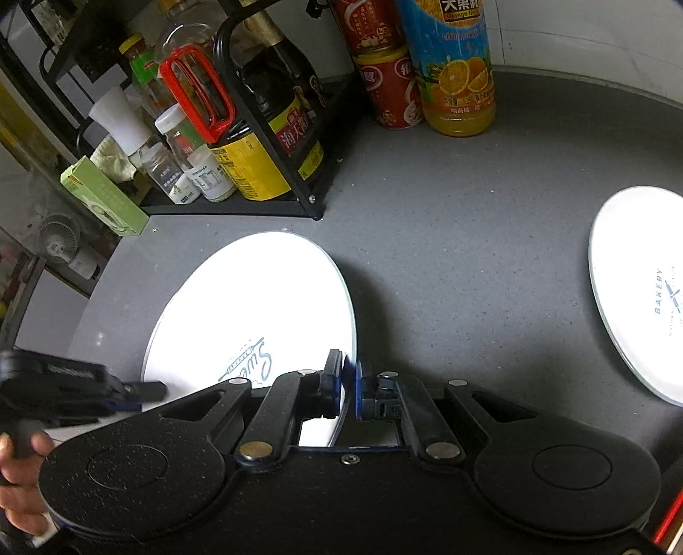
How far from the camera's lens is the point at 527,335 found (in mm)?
179

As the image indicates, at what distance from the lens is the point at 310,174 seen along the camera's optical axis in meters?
0.283

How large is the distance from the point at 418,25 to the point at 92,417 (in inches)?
14.88

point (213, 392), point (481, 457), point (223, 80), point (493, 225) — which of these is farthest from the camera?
point (493, 225)

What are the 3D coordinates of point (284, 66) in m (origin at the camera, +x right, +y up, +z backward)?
(-0.063, 0.210, -0.258)

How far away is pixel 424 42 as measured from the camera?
0.206 metres

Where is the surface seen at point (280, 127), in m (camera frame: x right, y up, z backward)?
(-0.057, 0.126, -0.238)

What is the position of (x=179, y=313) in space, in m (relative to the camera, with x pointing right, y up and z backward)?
(-0.134, -0.026, -0.223)

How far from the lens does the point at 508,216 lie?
22.6 cm

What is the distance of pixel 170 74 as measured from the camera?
0.585 ft

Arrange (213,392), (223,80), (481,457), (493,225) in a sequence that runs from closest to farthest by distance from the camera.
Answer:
(481,457), (213,392), (223,80), (493,225)

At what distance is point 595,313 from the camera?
0.167 metres

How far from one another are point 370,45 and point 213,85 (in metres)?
0.152

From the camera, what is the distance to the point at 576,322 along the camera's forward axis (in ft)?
0.557

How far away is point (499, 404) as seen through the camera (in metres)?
0.073

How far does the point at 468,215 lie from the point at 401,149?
113 millimetres

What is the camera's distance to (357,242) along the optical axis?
26.3cm

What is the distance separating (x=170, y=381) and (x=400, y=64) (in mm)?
342

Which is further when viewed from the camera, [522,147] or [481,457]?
[522,147]

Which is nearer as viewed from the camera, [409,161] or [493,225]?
[493,225]

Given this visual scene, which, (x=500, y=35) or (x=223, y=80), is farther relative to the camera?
(x=500, y=35)

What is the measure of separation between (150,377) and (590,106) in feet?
1.630

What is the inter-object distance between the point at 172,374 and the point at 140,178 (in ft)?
1.288
